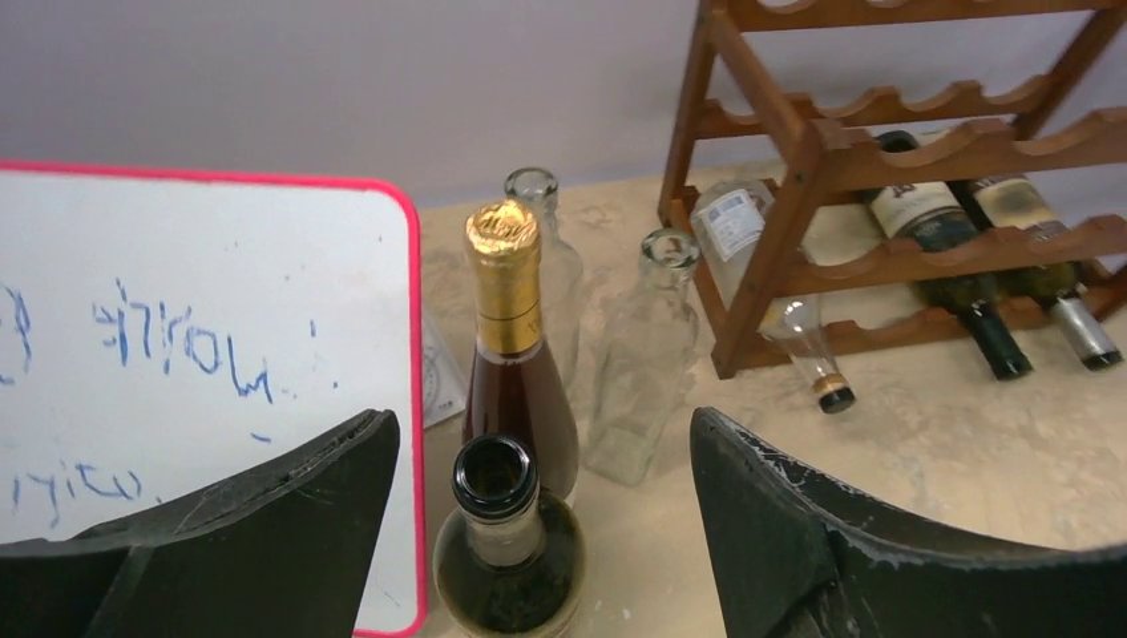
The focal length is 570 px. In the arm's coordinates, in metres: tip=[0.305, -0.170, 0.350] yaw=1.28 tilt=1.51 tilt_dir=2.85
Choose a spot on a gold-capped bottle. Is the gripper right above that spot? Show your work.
Gold-capped bottle: pixel (509, 313)
Where the gripper would land: (545, 557)
Gap right in the image: about -0.016 m
Gap up in the image: about 0.074 m
Image right, in the arm's axes = (cos(yaw), sin(yaw)) = (cos(1.28), sin(1.28)) = (0.287, 0.958)
Image up, in the arm's axes = (-sin(yaw), cos(yaw)) = (-0.958, 0.287)
Move = gap right * image right + gap up * image up = -0.016 * (0.287, 0.958) + 0.074 * (-0.958, 0.287) = (-0.075, 0.006) m
New position = tip + move = (0.305, -0.170) + (-0.075, 0.006) = (0.230, -0.164) m
Distance to move = sqrt((-0.075)^2 + 0.006^2) = 0.075 m
Lined up (within 0.02 m)? 0.075 >= 0.02, so no
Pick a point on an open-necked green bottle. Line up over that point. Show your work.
Open-necked green bottle: pixel (505, 572)
Where the gripper would land: (545, 557)
Gap right in the image: about -0.017 m
Gap up in the image: about -0.004 m
Image right, in the arm's axes = (cos(yaw), sin(yaw)) = (cos(1.28), sin(1.28)) = (0.287, 0.958)
Image up, in the arm's axes = (-sin(yaw), cos(yaw)) = (-0.958, 0.287)
Move = gap right * image right + gap up * image up = -0.017 * (0.287, 0.958) + (-0.004) * (-0.958, 0.287) = (-0.001, -0.017) m
New position = tip + move = (0.305, -0.170) + (-0.001, -0.017) = (0.304, -0.187) m
Distance to move = sqrt((-0.001)^2 + (-0.017)^2) = 0.017 m
Lined up before the move (within 0.02 m)? 0.017 < 0.02, so yes
